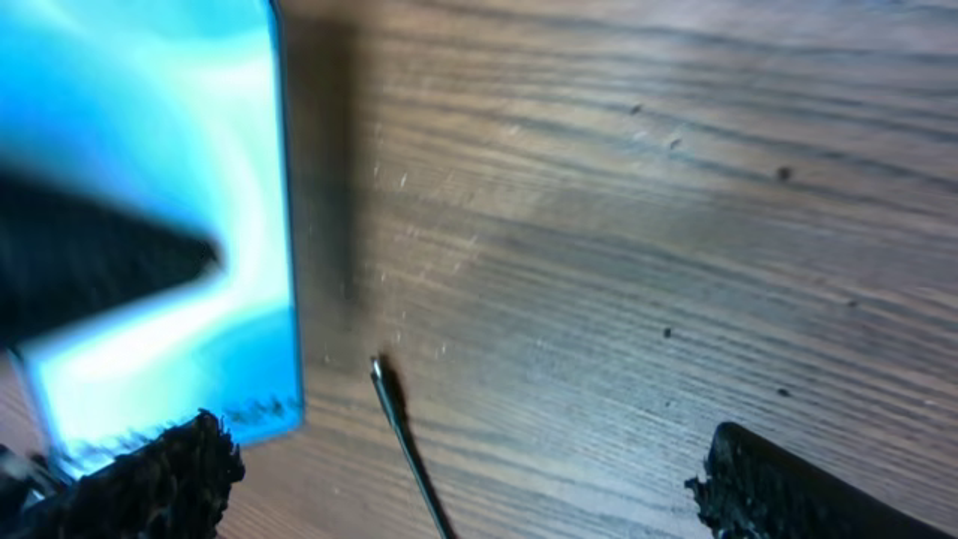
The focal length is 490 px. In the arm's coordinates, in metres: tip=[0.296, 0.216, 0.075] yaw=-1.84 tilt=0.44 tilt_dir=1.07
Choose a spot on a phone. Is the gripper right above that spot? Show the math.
Phone: pixel (144, 105)
Where the gripper would land: (578, 296)
Gap right in the image ≈ -0.104 m
Gap up in the image ≈ 0.062 m
Image right, in the arm's axes = (cos(yaw), sin(yaw)) = (cos(-1.84), sin(-1.84)) = (-0.266, -0.964)
Image up, in the arm's axes = (-sin(yaw), cos(yaw)) = (0.964, -0.266)
Move = gap right * image right + gap up * image up = -0.104 * (-0.266, -0.964) + 0.062 * (0.964, -0.266) = (0.087, 0.084) m
New position = tip + move = (0.296, 0.216) + (0.087, 0.084) = (0.383, 0.300) m
Length of the move = sqrt(0.087^2 + 0.084^2) = 0.121 m
Lined up (within 0.02 m)? 0.121 >= 0.02, so no
